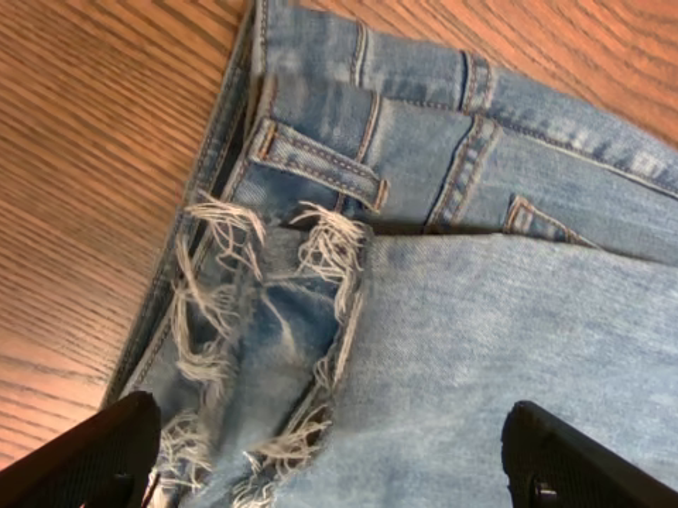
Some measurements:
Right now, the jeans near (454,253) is 12.4 centimeters from the gripper tips.
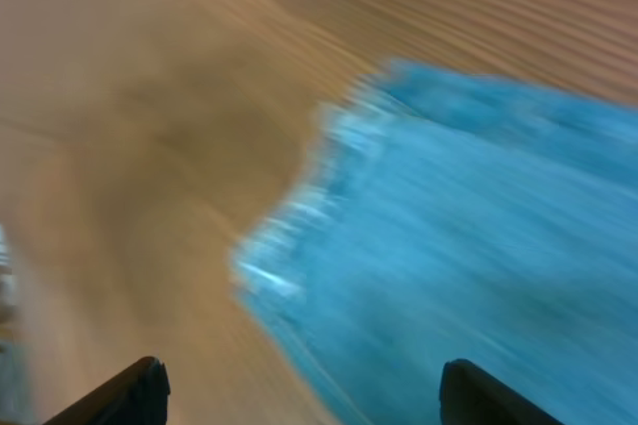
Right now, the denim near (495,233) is 17.9 centimeters from the gripper tips.
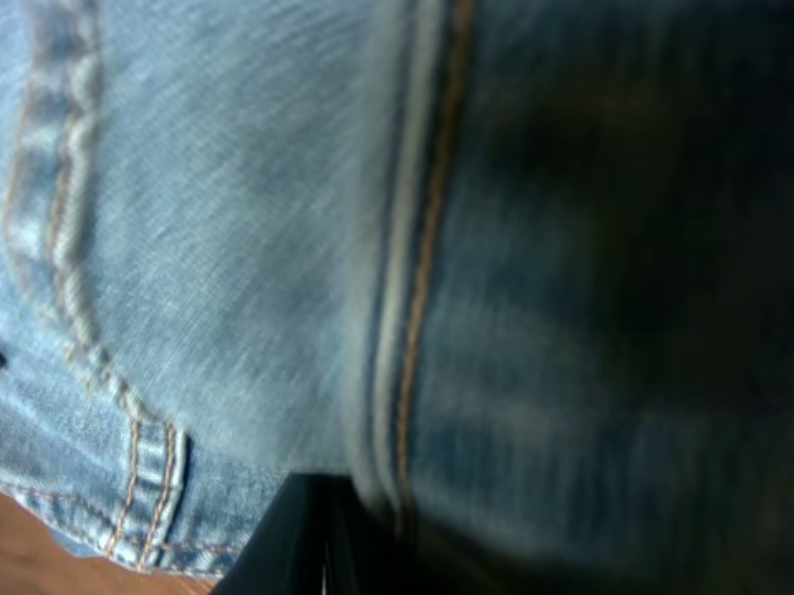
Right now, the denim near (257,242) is 4.8 centimeters from the gripper tips.
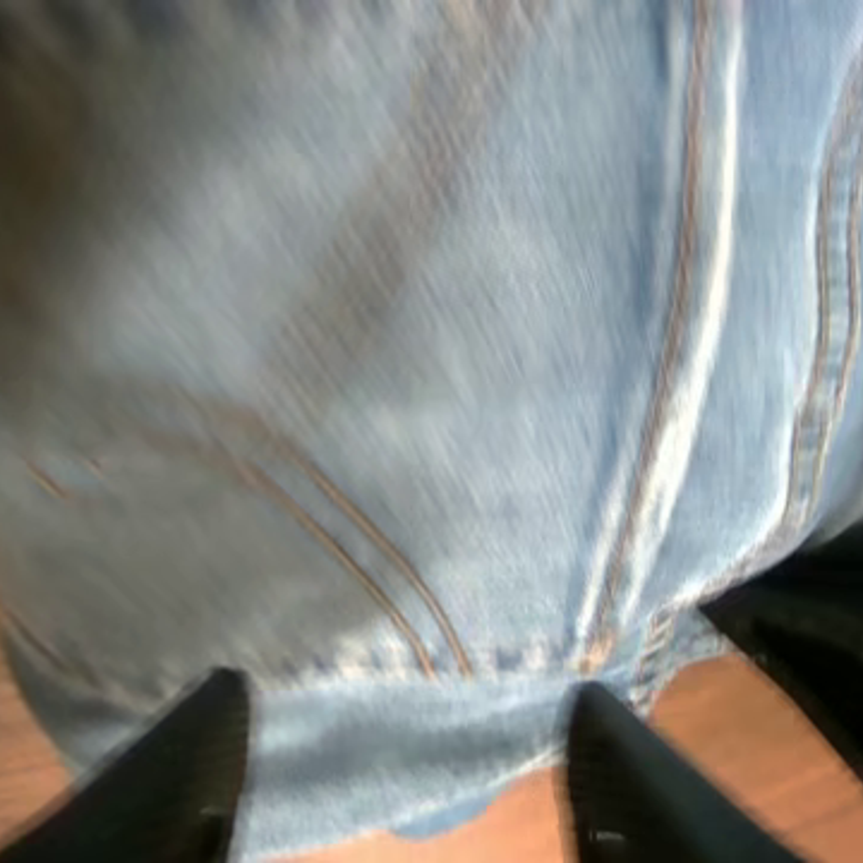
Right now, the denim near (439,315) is 9.7 centimeters from the gripper tips.
